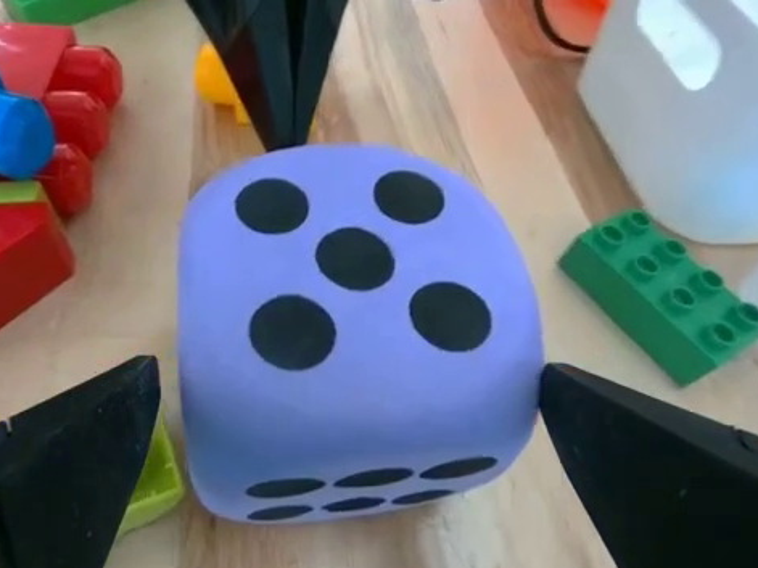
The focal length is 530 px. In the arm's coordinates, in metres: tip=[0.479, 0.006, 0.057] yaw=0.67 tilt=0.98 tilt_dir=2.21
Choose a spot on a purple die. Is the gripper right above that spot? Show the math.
Purple die: pixel (361, 345)
Going straight down, the gripper lands at: (354, 380)
Offset right in the picture ~ 0.001 m
Offset up in the picture ~ 0.001 m
Picture right, in the arm's axes = (cos(yaw), sin(yaw)) = (cos(0.67), sin(0.67)) = (0.784, 0.621)
Picture up, in the arm's axes = (-sin(yaw), cos(yaw)) = (-0.621, 0.784)
Move = offset right * picture right + offset up * picture up = 0.001 * (0.784, 0.621) + 0.001 * (-0.621, 0.784) = (0.000, 0.001) m
Target = tip + move = (0.479, 0.006) + (0.000, 0.001) = (0.479, 0.007) m
Distance to move = sqrt(0.000**2 + 0.001**2) = 0.001 m
Lined up (within 0.02 m)? 0.001 < 0.02, so yes
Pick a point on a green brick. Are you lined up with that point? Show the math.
Green brick: pixel (665, 298)
Going straight down, the gripper lands at: (354, 380)
Offset right in the picture ~ 0.120 m
Offset up in the picture ~ 0.057 m
Picture right, in the arm's axes = (cos(yaw), sin(yaw)) = (cos(0.67), sin(0.67)) = (0.784, 0.621)
Picture up, in the arm's axes = (-sin(yaw), cos(yaw)) = (-0.621, 0.784)
Move = offset right * picture right + offset up * picture up = 0.120 * (0.784, 0.621) + 0.057 * (-0.621, 0.784) = (0.059, 0.119) m
Target = tip + move = (0.479, 0.006) + (0.059, 0.119) = (0.538, 0.125) m
Distance to move = sqrt(0.059**2 + 0.119**2) = 0.133 m
Lined up (within 0.02 m)? 0.133 >= 0.02, so no
